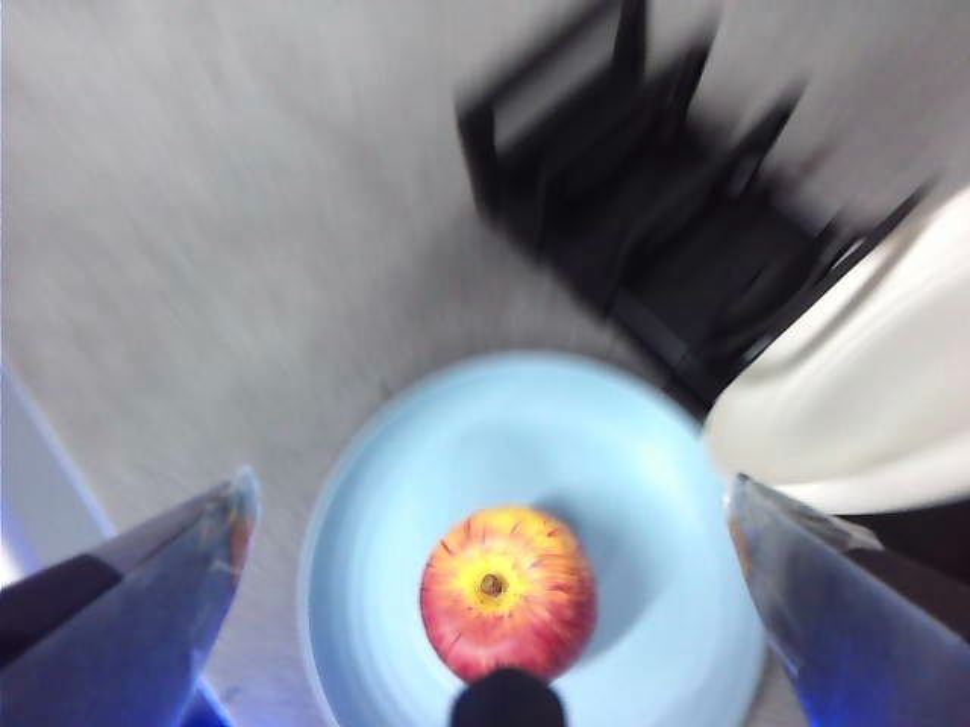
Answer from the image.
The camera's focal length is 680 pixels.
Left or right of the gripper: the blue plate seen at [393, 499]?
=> left
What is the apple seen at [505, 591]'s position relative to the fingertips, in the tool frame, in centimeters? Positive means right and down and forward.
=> (+0.3, +9.5, +8.6)
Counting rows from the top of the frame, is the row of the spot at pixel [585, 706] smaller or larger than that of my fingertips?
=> Larger
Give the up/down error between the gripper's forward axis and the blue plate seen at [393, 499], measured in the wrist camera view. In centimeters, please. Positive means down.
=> +10.6
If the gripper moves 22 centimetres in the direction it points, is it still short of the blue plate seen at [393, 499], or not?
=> No
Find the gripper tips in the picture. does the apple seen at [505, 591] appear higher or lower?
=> Lower
